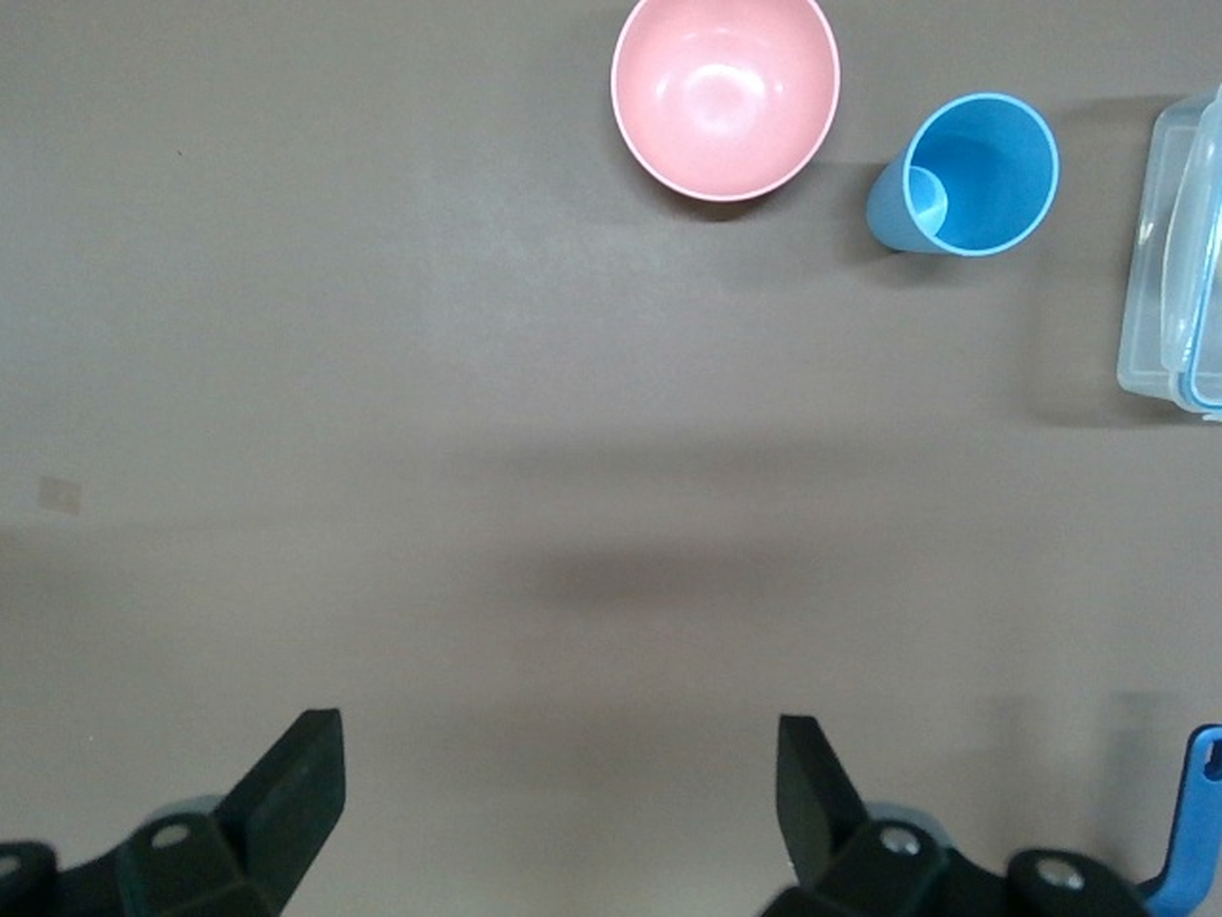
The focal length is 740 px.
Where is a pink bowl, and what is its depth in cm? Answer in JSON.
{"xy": [722, 85], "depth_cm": 46.8}
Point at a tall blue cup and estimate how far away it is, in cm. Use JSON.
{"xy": [969, 190], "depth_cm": 46.5}
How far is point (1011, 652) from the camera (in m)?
0.548
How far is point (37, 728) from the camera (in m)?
0.567
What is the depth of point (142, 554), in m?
0.542
